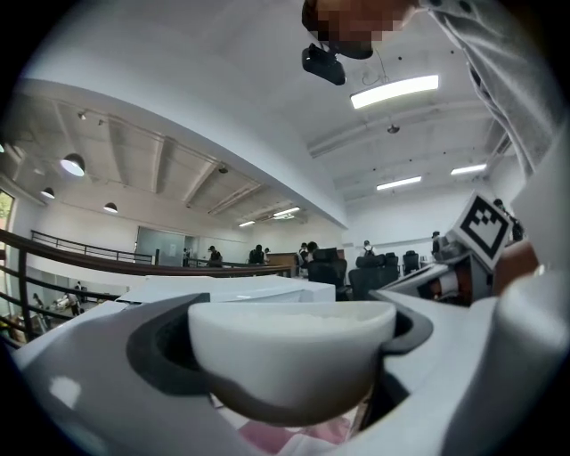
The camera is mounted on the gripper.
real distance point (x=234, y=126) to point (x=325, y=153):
2.10m
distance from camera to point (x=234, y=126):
1.27m
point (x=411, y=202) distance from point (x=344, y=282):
4.40m
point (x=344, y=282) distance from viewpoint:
1.31m
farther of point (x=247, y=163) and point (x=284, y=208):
point (x=284, y=208)
